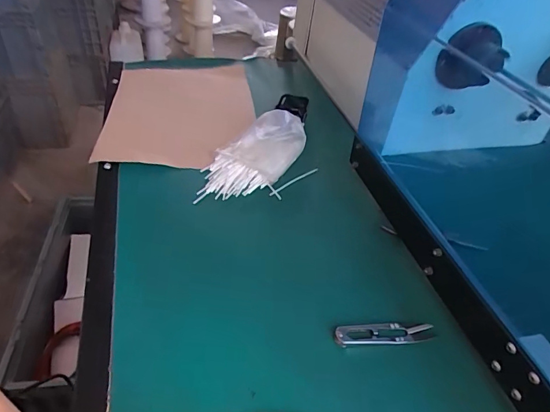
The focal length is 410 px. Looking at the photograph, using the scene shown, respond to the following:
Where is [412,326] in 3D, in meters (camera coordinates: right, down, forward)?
(0.140, 0.123, 0.423)

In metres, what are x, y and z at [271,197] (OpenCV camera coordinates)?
(-0.006, -0.012, 0.560)

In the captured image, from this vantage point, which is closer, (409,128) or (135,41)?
(409,128)

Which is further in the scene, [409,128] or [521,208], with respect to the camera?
[409,128]

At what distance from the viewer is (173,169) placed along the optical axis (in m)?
0.578

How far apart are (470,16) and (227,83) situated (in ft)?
1.399

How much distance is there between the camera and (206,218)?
1.804ft

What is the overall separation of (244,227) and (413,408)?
0.286m

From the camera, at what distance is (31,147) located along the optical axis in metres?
1.791

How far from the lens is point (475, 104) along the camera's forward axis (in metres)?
0.645

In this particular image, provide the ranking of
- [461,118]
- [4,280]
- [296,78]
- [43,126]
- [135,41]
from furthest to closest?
[135,41] > [43,126] > [4,280] > [296,78] > [461,118]

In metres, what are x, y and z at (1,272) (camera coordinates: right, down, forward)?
(-0.946, 0.230, 1.341)

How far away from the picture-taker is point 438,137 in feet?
2.301

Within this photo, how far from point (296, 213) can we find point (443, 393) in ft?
0.898

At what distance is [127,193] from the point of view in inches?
21.92

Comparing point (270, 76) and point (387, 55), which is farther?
point (270, 76)

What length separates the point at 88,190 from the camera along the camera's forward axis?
1742 mm

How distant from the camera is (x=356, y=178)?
1.963 feet

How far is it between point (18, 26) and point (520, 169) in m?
1.736

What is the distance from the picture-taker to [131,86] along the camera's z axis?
0.799m

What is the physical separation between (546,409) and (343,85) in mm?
544

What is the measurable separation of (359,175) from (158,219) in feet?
0.962

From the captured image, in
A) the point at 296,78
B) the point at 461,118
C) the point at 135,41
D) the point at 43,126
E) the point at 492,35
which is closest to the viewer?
the point at 492,35
